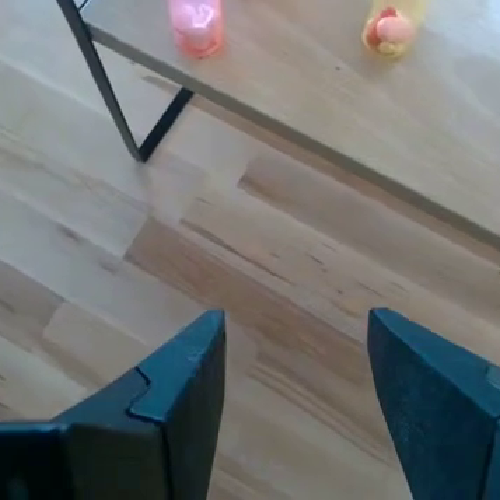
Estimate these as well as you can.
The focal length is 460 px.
Q: If the image were rotated 180 degrees in its own plane, which side of the pink bottle @ (198, 23) would the yellow bottle @ (399, 32) be on, left or right? Format: JSON
A: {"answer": "left"}
Q: If a zoomed-in crop is centered on the pink bottle @ (198, 23) and I want it on the yellow bottle @ (399, 32) instead, which way do I slide the crop, right or left? Format: JSON
A: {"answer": "right"}
